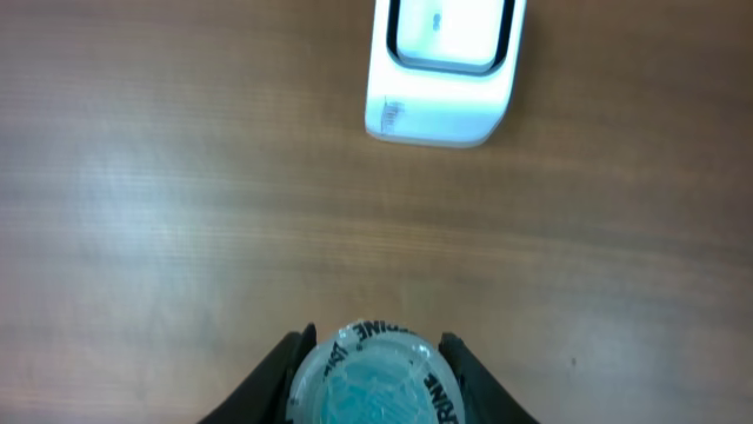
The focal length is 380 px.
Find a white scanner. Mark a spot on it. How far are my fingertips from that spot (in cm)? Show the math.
Where the fingertips would meet: at (372, 351), depth ≈ 9.5 cm
White scanner: at (445, 41), depth ≈ 22.7 cm
Ahead = object depth − fingertip depth = 22.7 − 9.5 = 13.2 cm
Right of the fingertips ≈ 4.3 cm
Down from the fingertips ≈ -13.6 cm
Distance = √(ahead² + right² + down²) = √(13.2² + 4.3² + (-13.6)²) = 19.4 cm
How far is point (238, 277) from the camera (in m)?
0.273
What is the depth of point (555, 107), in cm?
30.2
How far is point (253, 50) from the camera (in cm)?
29.3
